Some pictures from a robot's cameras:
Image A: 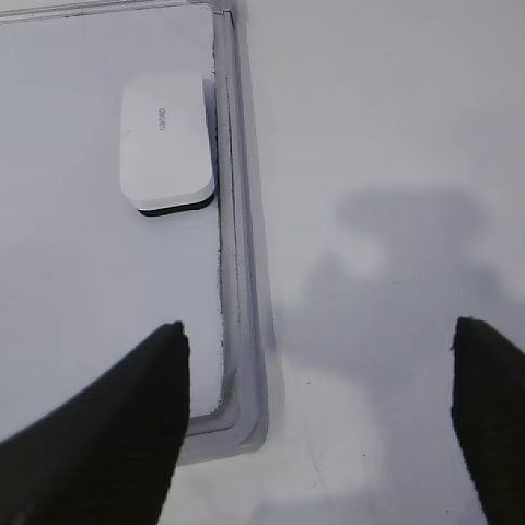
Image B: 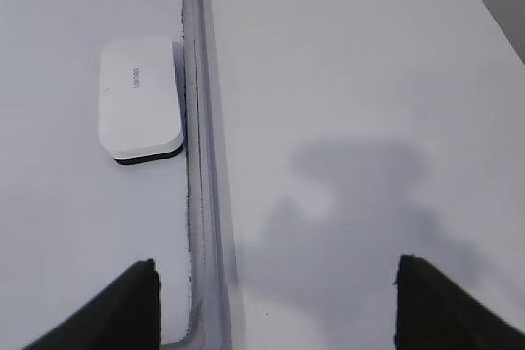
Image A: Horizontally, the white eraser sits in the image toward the left.
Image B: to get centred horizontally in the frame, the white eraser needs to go right.
